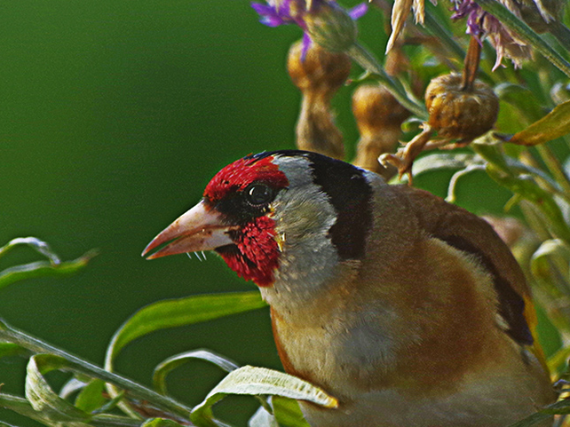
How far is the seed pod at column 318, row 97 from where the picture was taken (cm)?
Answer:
33.6
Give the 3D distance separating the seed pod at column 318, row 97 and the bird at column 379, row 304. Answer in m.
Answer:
0.052
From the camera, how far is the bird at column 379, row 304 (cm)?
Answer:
31.7
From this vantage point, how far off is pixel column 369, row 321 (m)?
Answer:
0.316
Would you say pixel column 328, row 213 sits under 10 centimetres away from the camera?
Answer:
Nope.
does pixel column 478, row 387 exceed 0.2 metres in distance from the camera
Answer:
Yep.
